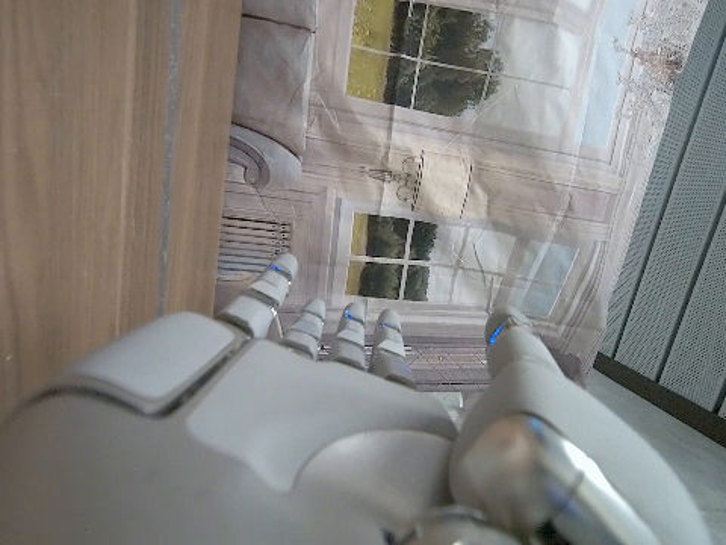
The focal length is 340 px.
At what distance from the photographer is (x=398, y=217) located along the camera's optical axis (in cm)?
70.3

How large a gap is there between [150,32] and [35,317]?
0.23m

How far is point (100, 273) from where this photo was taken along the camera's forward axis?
26.3cm

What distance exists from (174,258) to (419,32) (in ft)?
1.75

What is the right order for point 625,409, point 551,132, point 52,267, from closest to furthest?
1. point 52,267
2. point 551,132
3. point 625,409

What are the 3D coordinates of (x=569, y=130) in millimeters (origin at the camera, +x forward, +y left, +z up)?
(649, -399, 251)

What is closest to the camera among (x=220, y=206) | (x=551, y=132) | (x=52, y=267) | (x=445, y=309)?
(x=52, y=267)

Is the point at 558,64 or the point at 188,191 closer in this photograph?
the point at 188,191

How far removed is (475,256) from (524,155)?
210mm

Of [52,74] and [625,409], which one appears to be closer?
[52,74]

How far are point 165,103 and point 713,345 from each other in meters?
1.66

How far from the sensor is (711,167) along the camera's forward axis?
1.23 meters

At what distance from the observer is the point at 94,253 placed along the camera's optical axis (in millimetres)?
253

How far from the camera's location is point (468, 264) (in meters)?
0.76

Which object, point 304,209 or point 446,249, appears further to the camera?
point 446,249

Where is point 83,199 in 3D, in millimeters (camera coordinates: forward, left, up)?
(233, 188, 45)

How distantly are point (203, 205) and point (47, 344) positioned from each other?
31.7 cm

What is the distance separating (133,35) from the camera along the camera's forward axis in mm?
268

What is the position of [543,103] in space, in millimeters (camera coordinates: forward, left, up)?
(627, -336, 288)

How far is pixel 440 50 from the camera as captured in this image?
613 mm

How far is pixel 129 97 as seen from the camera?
0.27m

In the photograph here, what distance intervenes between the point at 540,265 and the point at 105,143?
2.530 ft

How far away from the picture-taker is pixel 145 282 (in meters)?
0.34
